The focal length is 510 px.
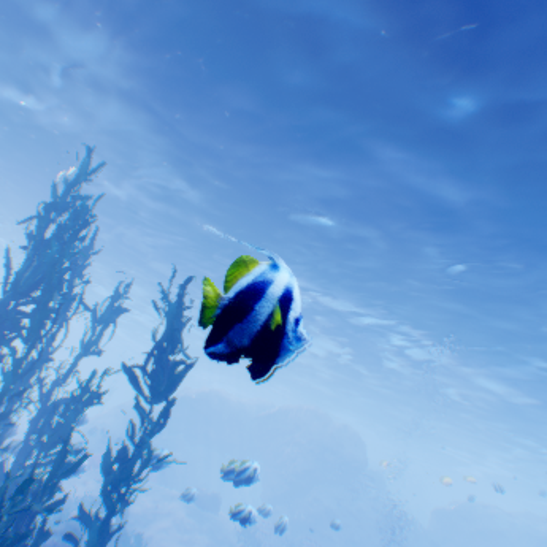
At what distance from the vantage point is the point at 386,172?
12837mm

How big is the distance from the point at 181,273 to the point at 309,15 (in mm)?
19494

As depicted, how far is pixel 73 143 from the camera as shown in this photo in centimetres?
1774

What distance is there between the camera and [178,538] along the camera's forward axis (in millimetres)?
23539

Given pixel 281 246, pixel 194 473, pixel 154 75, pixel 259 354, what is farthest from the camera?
pixel 194 473

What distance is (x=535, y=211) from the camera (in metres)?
12.2

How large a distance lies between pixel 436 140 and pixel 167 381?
7.67 metres

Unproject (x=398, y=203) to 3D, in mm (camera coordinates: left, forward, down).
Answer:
(-3428, 13923, -1919)

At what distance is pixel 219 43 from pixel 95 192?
12.2 m

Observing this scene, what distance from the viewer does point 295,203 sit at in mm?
15981

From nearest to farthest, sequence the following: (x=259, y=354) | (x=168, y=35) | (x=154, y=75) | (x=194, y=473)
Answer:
1. (x=259, y=354)
2. (x=168, y=35)
3. (x=154, y=75)
4. (x=194, y=473)

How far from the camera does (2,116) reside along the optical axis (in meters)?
17.8

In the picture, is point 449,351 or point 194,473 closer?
point 449,351

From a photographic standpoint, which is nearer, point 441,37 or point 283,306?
point 283,306

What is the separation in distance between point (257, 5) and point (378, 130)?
3.78 meters

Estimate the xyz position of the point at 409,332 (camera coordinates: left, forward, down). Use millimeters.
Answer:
(-6140, 22900, 2637)

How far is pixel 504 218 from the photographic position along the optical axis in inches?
504

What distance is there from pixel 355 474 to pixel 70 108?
91.1 ft

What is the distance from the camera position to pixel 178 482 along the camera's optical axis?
33221mm

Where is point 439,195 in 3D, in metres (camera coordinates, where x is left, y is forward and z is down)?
(-4.23, 12.93, -1.98)

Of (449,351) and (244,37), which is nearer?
(244,37)

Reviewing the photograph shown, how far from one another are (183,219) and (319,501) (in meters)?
19.7

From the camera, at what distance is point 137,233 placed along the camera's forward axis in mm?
24098
